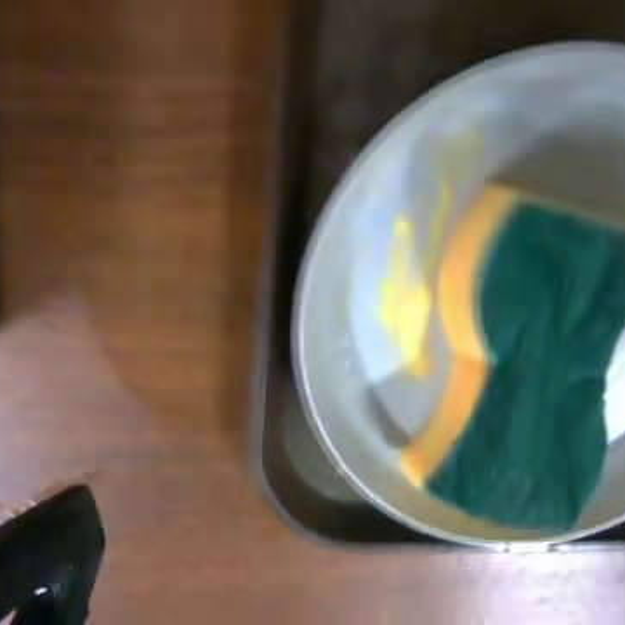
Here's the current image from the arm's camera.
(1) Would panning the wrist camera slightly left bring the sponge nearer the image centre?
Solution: no
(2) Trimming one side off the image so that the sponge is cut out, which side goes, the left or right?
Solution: right
